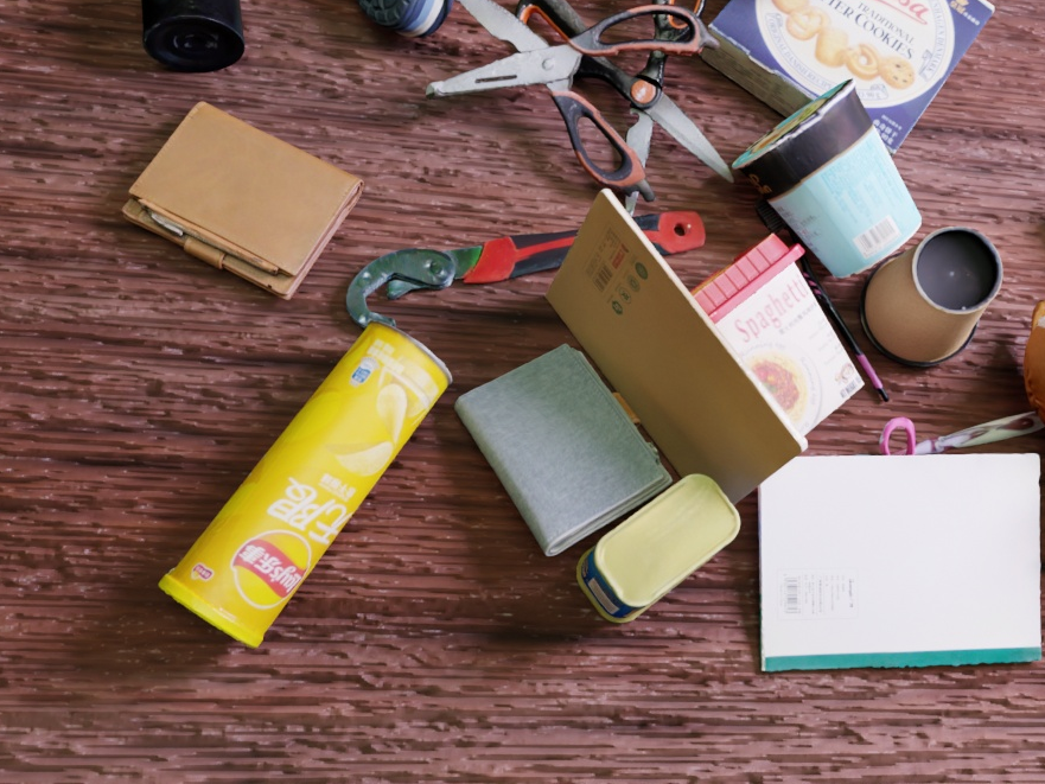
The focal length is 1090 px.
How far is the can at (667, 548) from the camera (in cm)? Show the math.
Edges: (587, 598), (725, 493)
Physical size across the line of sight ≈ 11.5 cm
Size in pixels = √((725 − 587)² + (598 − 493)²) = 173 px
Depth = focal length × physical size ÷ size in pixels = 1090 × 11.5 ÷ 173 = 72.5 cm
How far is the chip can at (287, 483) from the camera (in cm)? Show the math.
Edges: (411, 337), (202, 620)
Physical size across the line of sight ≈ 22.8 cm
Size in pixels = √((411 − 202)² + (620 − 337)²) = 352 px
Depth = focal length × physical size ÷ size in pixels = 1090 × 22.8 ÷ 352 = 70.6 cm
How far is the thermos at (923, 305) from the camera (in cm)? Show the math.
Edges: (861, 293), (997, 293)
Physical size across the line of sight ≈ 9.9 cm
Size in pixels = 997 − 861 = 136 px
Depth = focal length × physical size ÷ size in pixels = 1090 × 9.9 ÷ 136 = 79.3 cm
